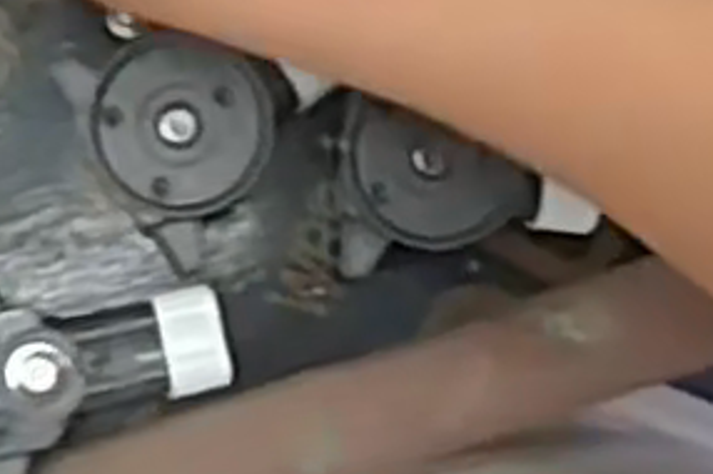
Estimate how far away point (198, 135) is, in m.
0.40
